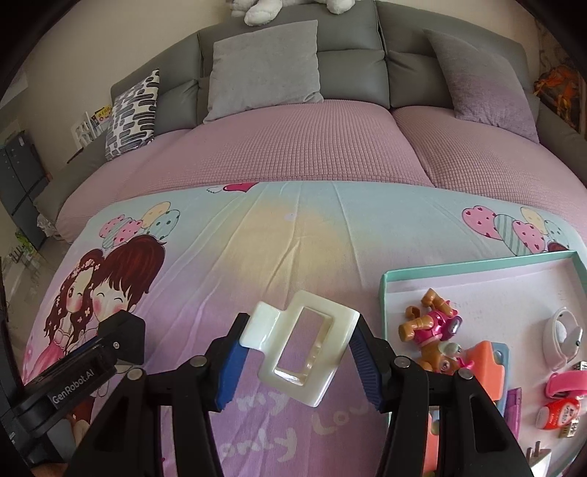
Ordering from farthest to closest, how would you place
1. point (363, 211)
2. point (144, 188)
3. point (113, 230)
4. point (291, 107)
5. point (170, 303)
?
point (291, 107)
point (144, 188)
point (113, 230)
point (363, 211)
point (170, 303)

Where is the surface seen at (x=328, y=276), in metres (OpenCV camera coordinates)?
(0.027, 0.015, 0.195)

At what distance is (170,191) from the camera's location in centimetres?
36.5

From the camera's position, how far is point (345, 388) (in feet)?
0.451

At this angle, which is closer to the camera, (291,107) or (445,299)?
(445,299)

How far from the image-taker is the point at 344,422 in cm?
12.2

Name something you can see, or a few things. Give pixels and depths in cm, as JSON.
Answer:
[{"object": "cream hair clip", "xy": [301, 343], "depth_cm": 16.0}, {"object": "toy dog", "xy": [435, 328], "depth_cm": 12.3}]

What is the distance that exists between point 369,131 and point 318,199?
265 millimetres

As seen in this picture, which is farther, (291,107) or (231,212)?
(291,107)

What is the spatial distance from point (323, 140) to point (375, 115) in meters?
0.256

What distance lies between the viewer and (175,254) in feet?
0.789

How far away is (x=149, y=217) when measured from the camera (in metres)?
0.303

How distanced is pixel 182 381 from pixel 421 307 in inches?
6.61

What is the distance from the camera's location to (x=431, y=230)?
0.205 metres

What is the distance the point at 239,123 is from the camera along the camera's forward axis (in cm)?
51.6

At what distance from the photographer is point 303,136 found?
0.398m

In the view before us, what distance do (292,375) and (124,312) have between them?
0.147m

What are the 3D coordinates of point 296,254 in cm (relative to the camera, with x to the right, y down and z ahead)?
(-0.1, -0.5, 21.4)
